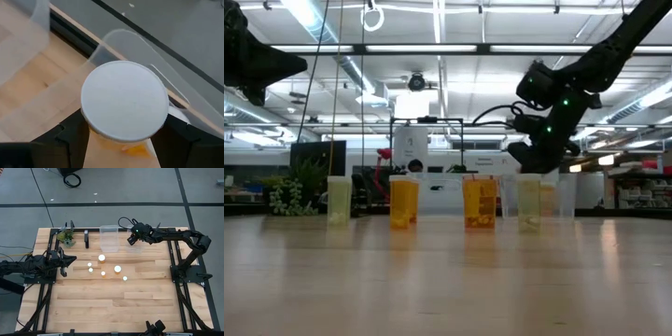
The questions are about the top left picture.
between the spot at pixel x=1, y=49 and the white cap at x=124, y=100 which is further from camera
spot at pixel x=1, y=49
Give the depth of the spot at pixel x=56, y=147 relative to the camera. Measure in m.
0.048
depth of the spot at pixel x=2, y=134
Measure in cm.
15.2
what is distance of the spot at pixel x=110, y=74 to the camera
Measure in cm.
8.3
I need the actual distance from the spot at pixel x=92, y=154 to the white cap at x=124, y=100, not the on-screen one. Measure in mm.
115
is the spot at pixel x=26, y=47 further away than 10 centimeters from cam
Yep.
